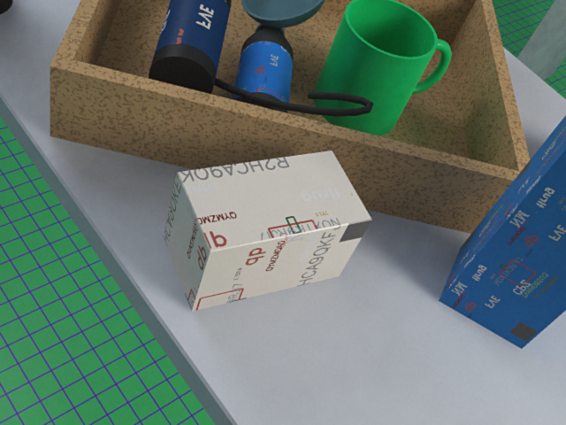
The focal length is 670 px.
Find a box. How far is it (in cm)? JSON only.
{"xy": [262, 227], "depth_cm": 45.4}
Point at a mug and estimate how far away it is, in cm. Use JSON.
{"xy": [378, 66], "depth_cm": 58.9}
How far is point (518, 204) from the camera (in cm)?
46.0
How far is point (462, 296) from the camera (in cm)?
53.8
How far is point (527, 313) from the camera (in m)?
0.519
